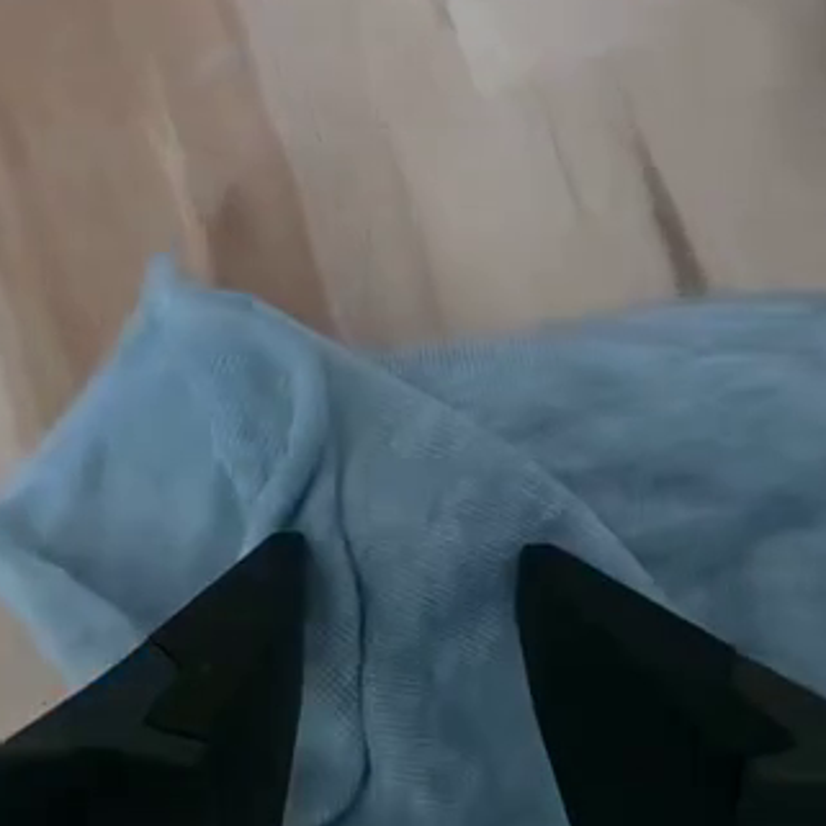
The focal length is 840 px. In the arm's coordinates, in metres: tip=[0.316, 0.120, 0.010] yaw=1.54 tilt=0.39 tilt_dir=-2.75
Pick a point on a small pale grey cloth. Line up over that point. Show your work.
Small pale grey cloth: at (544, 521)
Where the gripper would land: (420, 572)
Offset right in the picture ~ 0.016 m
Offset up in the picture ~ 0.006 m
Picture right, in the arm's axes = (cos(yaw), sin(yaw)) = (cos(1.54), sin(1.54)) = (0.031, 1.000)
Picture up, in the arm's axes = (-sin(yaw), cos(yaw)) = (-1.000, 0.031)
Move = offset right * picture right + offset up * picture up = 0.016 * (0.031, 1.000) + 0.006 * (-1.000, 0.031) = (-0.006, 0.016) m
New position = tip + move = (0.316, 0.120) + (-0.006, 0.016) = (0.310, 0.136) m
Distance to move = sqrt((-0.006)**2 + 0.016**2) = 0.017 m
Already lined up (within 0.02 m)? 0.017 < 0.02, so yes
